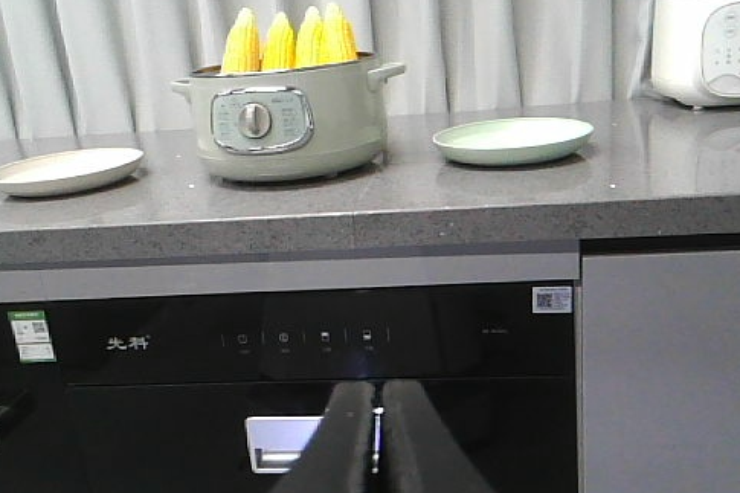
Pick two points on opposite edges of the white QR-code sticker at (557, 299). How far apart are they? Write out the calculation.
Real span ≈ 3.9 cm
Opposite edges: (533, 299), (571, 299)
Span in pixels = 571 − 533 = 38 px
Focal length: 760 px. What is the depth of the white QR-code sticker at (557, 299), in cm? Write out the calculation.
Depth = focal length × real span ÷ span in pixels = 760 × 3.9 ÷ 38 = 78.0 cm
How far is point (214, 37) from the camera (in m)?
1.360
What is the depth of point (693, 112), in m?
1.125
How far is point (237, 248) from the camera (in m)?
0.795
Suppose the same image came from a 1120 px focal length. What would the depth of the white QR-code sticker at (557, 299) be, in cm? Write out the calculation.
Depth = focal length × real span ÷ span in pixels = 1120 × 3.9 ÷ 38 = 114.9 cm
